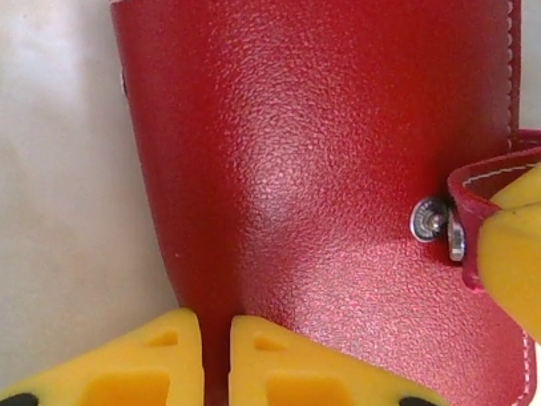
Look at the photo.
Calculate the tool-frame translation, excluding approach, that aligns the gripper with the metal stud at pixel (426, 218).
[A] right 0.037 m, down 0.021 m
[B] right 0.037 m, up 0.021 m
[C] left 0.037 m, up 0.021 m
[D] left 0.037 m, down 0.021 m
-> [B] right 0.037 m, up 0.021 m
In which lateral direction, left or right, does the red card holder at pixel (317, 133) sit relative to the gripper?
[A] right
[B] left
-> [A] right
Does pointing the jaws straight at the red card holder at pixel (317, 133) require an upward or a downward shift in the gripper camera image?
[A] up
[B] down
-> [A] up
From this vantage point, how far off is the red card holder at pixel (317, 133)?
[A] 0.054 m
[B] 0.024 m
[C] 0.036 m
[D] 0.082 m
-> [D] 0.082 m
